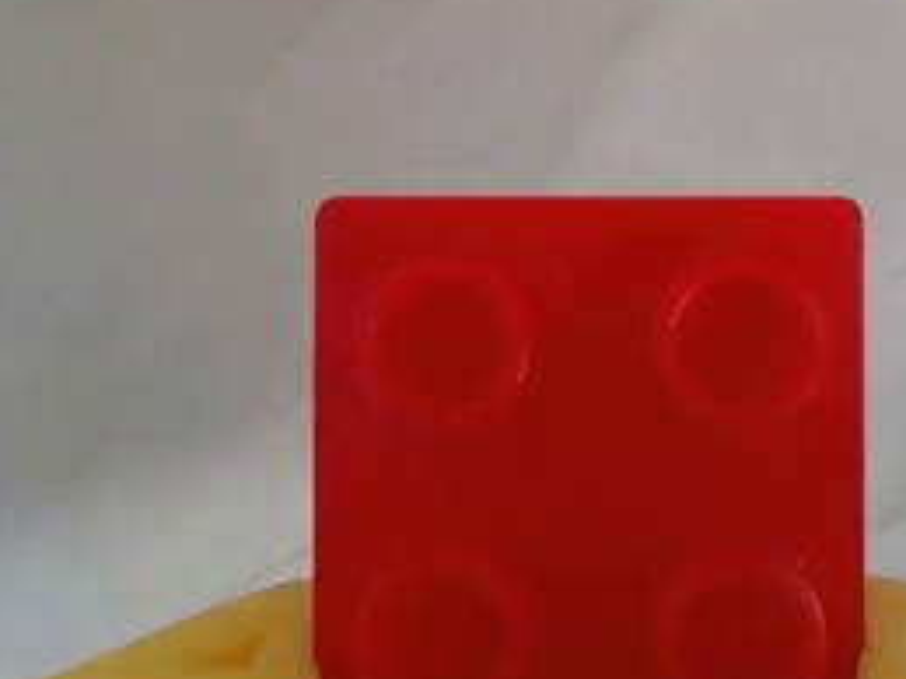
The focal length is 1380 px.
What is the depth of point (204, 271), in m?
0.183
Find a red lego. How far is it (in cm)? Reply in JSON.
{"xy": [589, 407], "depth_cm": 7.8}
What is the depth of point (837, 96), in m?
0.213
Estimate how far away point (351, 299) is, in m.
0.079
